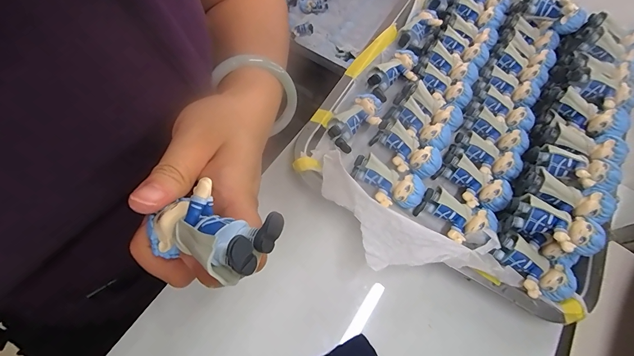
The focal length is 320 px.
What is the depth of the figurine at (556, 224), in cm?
23.6
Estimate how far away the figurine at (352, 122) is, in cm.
29.2
